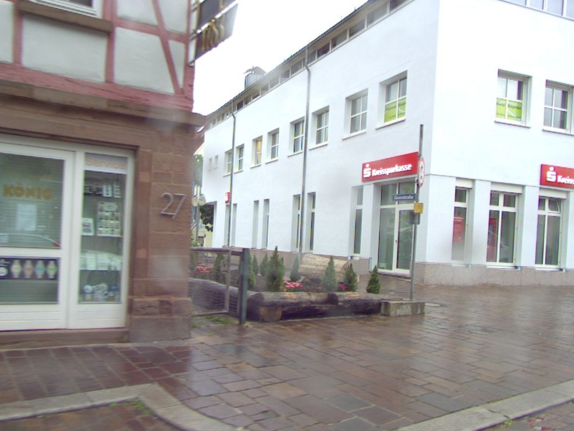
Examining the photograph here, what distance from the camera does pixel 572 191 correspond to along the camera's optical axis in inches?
736

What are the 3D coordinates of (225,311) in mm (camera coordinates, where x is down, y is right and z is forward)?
(1463, -996, 7717)

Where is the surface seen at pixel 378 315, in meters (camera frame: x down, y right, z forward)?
(1.75, 1.64, 9.15)

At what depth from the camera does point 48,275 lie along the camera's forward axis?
5.57 metres

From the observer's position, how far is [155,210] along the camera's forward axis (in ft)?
20.1

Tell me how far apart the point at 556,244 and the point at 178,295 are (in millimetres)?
16406

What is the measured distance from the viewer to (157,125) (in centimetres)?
617

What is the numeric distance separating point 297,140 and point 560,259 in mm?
11660

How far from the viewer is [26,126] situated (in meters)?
5.30

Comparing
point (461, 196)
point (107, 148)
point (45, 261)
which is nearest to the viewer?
point (45, 261)

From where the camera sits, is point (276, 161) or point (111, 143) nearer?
point (111, 143)

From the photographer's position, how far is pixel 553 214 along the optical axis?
1884cm

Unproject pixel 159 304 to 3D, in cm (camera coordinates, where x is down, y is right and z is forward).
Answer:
(109, -163, 608)

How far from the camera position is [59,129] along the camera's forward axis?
5507mm

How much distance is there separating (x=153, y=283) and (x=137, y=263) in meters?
0.32

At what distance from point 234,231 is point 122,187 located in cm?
2421

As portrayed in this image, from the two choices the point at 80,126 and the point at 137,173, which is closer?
the point at 80,126

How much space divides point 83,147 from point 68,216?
32.2 inches

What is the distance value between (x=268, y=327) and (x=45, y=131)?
14.2 ft

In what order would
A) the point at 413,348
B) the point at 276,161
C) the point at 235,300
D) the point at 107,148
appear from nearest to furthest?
the point at 107,148, the point at 235,300, the point at 413,348, the point at 276,161

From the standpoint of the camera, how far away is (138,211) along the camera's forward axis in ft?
19.7

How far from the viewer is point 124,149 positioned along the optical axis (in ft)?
19.8

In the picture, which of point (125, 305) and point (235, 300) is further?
point (235, 300)
